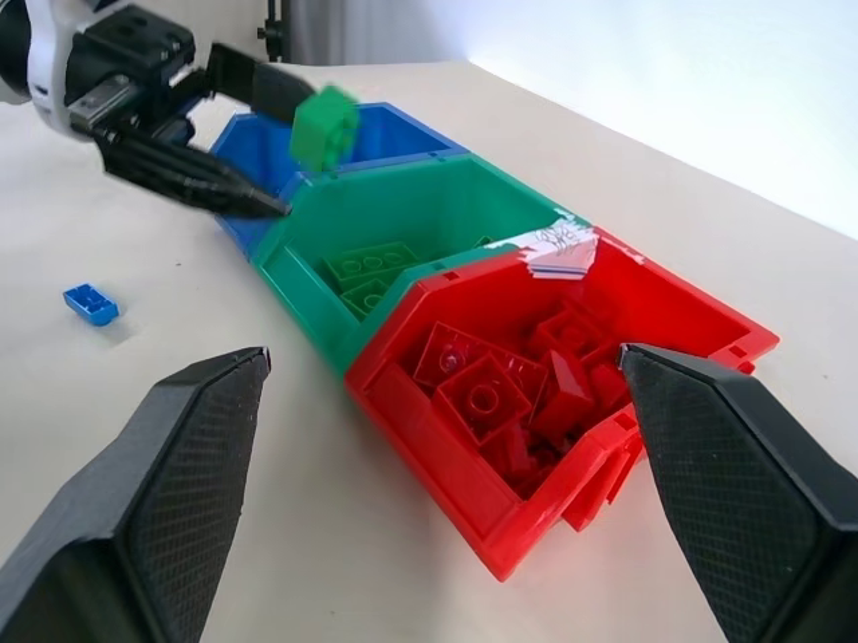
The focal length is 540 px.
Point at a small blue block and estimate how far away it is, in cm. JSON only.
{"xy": [85, 300], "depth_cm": 30.9}
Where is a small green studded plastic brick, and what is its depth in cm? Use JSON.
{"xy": [326, 117], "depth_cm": 24.3}
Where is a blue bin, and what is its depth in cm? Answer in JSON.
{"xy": [392, 139], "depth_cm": 45.0}
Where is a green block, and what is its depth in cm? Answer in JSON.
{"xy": [439, 186], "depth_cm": 38.0}
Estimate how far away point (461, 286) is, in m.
0.265
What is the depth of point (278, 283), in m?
0.315
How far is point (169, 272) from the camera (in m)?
0.356
